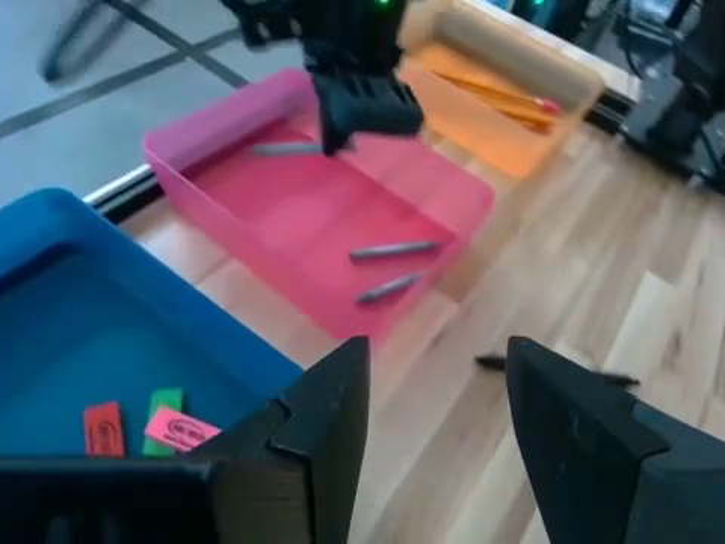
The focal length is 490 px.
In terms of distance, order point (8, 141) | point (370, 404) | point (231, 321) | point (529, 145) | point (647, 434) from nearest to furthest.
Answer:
1. point (647, 434)
2. point (231, 321)
3. point (370, 404)
4. point (529, 145)
5. point (8, 141)

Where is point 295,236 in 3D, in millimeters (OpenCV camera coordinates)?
(-61, -33, 458)

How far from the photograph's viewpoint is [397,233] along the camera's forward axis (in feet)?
1.563

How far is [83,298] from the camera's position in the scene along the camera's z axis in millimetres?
391

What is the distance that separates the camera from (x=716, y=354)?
43.5cm

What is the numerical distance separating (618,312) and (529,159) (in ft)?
0.633

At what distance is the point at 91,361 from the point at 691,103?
67.8 cm

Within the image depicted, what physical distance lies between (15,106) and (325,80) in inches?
80.40

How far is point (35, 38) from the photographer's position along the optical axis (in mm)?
2176

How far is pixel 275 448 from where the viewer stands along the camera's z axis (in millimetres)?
61

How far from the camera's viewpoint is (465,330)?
42.0 centimetres

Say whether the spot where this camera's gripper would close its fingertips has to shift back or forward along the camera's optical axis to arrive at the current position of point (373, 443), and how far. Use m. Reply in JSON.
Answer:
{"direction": "forward", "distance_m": 0.244}

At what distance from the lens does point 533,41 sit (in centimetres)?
65.4

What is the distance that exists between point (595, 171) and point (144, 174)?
499 mm

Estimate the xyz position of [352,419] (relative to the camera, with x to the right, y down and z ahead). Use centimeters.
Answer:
(-0.1, 2.4, 8.0)

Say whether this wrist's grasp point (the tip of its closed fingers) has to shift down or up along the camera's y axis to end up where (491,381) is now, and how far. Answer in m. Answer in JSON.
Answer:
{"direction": "down", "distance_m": 0.070}

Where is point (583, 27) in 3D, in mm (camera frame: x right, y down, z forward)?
(1138, -1255, 2424)

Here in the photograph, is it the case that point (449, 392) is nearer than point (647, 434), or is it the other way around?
point (647, 434)

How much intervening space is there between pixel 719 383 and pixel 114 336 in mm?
512

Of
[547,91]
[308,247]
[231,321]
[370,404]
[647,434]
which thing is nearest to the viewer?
[647,434]

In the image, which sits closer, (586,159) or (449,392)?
(449,392)

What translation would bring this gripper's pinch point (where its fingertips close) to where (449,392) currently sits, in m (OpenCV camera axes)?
(0.050, 0.075, 0.275)

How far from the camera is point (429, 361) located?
397 millimetres

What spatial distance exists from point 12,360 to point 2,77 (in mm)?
2151

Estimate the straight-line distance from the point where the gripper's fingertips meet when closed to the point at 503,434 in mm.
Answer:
293

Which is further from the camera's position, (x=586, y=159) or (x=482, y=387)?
(x=586, y=159)

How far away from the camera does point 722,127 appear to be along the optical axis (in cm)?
57.1
